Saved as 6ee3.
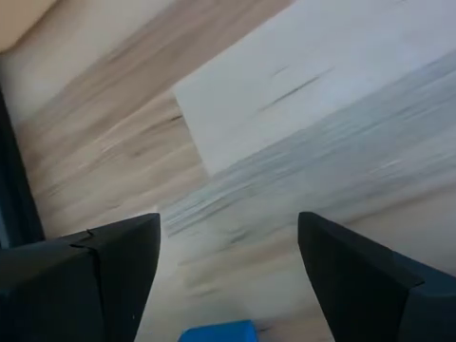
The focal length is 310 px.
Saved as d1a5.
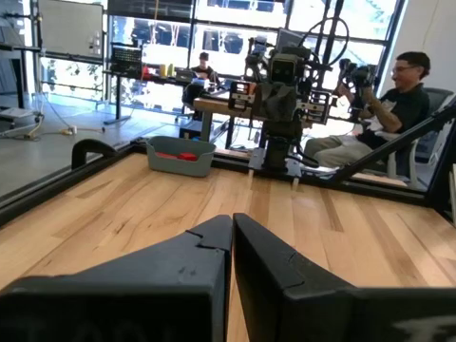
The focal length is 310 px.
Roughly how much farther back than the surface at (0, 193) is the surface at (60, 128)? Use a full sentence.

Compared with the surface at (0, 193), the surface at (60, 128) is farther from the lens by 162.1 centimetres.

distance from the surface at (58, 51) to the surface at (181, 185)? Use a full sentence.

The vector from the surface at (58, 51) to the surface at (181, 185) has a length of 478.4 centimetres.

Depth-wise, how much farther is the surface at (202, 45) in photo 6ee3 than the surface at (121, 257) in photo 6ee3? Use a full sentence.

The difference in camera distance, the surface at (202, 45) in photo 6ee3 minus the surface at (121, 257) in photo 6ee3, is 5.7 centimetres.

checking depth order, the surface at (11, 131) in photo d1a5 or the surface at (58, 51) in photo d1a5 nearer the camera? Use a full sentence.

Comparing the surface at (11, 131) in photo d1a5 and the surface at (58, 51) in photo d1a5, the smaller distance from the camera belongs to the surface at (11, 131) in photo d1a5.

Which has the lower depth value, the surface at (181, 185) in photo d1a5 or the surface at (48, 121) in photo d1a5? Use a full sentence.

Measured from the camera, the closer of the surface at (181, 185) in photo d1a5 and the surface at (48, 121) in photo d1a5 is the surface at (181, 185) in photo d1a5.

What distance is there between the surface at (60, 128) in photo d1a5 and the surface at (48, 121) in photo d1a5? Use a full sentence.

Going straight from the surface at (60, 128) in photo d1a5 to the surface at (48, 121) in photo d1a5 covers 32.2 centimetres.

